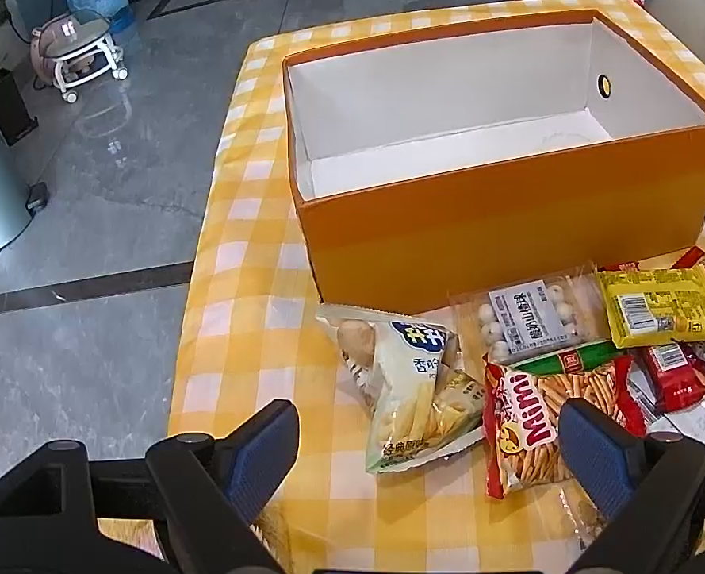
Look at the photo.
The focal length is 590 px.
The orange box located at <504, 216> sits 359 millimetres from the camera.
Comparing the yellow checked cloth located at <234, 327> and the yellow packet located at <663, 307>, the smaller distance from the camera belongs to the yellow packet.
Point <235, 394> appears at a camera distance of 396 millimetres.
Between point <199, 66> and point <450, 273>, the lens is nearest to point <450, 273>.
